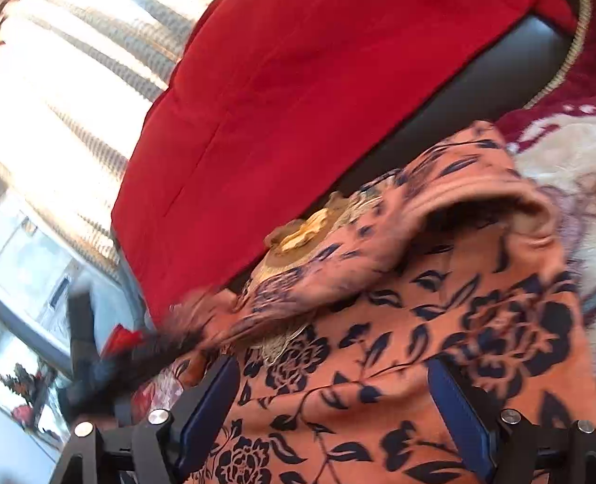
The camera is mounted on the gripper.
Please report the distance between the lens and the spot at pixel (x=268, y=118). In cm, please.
42.6 cm
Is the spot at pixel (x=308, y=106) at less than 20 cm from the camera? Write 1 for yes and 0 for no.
0
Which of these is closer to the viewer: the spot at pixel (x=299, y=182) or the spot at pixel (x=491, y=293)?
the spot at pixel (x=491, y=293)
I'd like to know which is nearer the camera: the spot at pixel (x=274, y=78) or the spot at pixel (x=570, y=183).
the spot at pixel (x=570, y=183)
